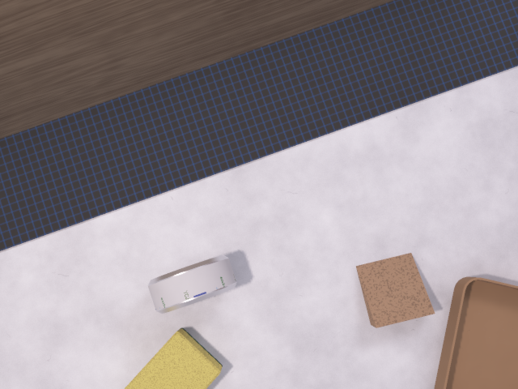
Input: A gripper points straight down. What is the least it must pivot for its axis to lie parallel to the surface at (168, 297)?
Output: ~59°
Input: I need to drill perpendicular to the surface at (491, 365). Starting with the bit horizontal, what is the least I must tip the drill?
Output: ~90°
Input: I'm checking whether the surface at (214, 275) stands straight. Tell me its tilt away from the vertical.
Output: ~51°
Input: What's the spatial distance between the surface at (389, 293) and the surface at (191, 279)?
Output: ~0.21 meters
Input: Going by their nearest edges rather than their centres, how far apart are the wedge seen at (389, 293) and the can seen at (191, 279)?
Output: ~0.13 meters
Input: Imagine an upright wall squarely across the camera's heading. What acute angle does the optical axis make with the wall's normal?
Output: ~84°
